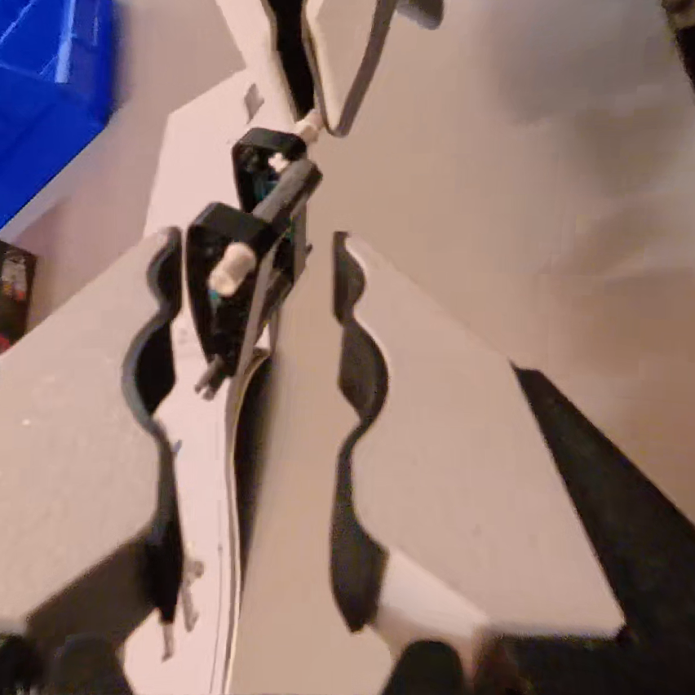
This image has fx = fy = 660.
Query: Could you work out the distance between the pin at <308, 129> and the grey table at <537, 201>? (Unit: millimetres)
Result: 130 millimetres or so.
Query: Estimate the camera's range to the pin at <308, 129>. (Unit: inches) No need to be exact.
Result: 6 inches, roughly.
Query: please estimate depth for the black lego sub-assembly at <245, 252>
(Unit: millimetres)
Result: That's 118 millimetres.
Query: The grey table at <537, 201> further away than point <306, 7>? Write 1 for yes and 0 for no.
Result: 1
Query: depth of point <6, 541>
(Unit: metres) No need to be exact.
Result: Depth: 0.07 metres.
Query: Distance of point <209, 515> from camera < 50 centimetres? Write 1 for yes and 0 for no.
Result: 1
